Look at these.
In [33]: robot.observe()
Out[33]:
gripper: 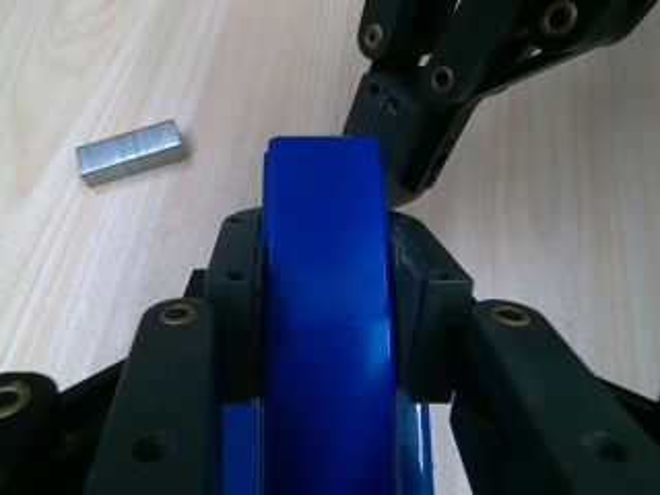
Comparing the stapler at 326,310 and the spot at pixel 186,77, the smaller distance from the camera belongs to the stapler at 326,310.
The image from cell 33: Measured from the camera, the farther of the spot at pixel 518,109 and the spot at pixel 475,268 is the spot at pixel 518,109.
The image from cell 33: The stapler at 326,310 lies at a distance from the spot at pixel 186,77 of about fourteen centimetres.
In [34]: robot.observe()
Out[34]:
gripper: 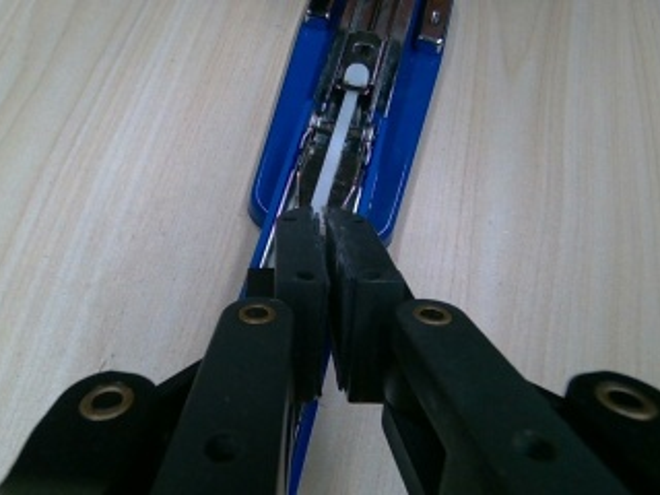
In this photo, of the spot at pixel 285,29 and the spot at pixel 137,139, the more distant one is the spot at pixel 285,29.
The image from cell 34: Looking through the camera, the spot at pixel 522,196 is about seventeen centimetres away.
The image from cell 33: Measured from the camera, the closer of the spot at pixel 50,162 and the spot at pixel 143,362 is the spot at pixel 143,362.
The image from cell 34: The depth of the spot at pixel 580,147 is eighteen centimetres.
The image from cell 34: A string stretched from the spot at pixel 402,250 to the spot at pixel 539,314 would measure five centimetres.
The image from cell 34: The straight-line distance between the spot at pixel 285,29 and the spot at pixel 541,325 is fifteen centimetres.
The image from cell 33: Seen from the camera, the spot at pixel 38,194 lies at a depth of fifteen centimetres.
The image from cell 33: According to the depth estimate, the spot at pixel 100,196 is fifteen centimetres from the camera.
